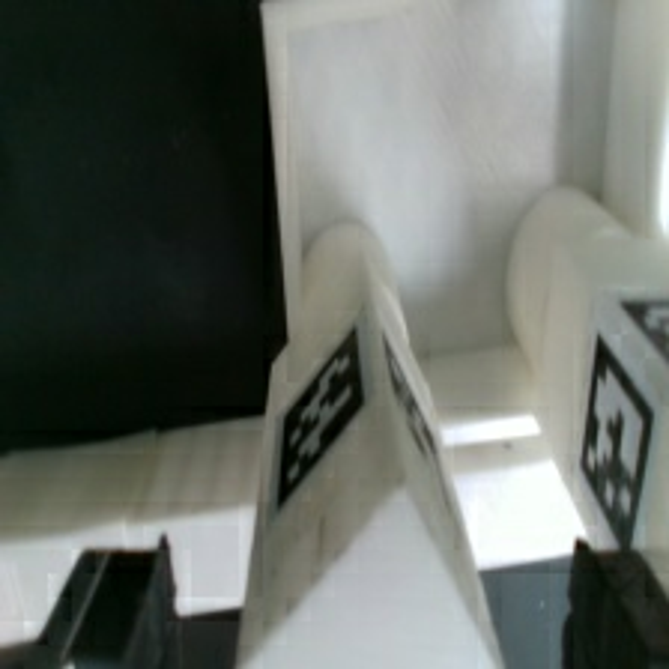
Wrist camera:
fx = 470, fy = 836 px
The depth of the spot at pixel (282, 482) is 89 millimetres.
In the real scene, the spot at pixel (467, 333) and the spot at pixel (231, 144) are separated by 82 millimetres, point to point.
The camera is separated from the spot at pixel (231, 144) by 139 millimetres.
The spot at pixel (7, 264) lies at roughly 143 millimetres from the camera.
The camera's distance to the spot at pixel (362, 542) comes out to 65 millimetres.
